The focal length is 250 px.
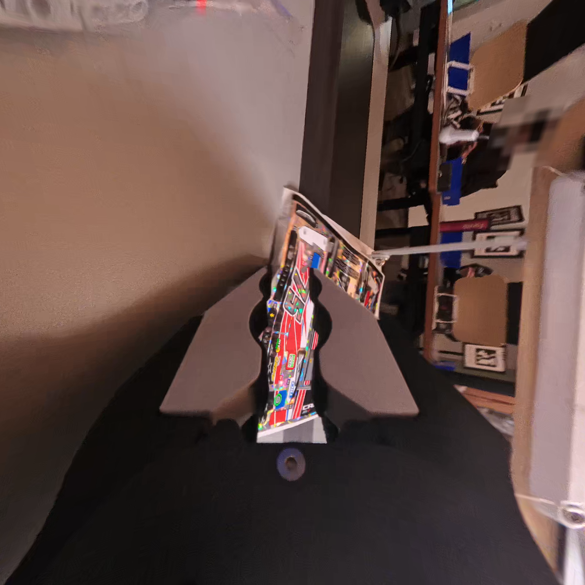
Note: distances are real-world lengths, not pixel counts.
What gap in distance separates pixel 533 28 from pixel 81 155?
202.1 cm

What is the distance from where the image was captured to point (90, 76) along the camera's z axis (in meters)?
0.077

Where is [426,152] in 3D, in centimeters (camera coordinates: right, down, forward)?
(72.8, -76.1, 133.7)

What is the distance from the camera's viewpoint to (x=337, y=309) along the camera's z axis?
0.099 m

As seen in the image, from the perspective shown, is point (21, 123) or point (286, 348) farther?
point (286, 348)

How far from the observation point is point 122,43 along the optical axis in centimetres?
8.3

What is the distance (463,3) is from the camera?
10.854 ft

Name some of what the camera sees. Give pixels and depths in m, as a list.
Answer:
- pale wall (142, 158): 0.091 m
- shiny holographic sticker sheet (294, 332): 0.165 m

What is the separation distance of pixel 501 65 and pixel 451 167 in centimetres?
53.9

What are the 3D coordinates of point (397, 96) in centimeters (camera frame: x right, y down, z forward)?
(123.1, -231.0, 288.7)

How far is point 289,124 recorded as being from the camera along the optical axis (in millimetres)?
164

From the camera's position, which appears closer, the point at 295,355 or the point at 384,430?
the point at 384,430

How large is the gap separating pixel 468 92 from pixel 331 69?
175.9 cm

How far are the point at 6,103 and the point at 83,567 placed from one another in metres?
0.103

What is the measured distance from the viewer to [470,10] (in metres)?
3.322

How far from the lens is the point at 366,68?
0.278 metres

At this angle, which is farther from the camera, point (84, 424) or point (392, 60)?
point (392, 60)

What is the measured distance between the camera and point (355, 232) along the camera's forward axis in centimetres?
28.2
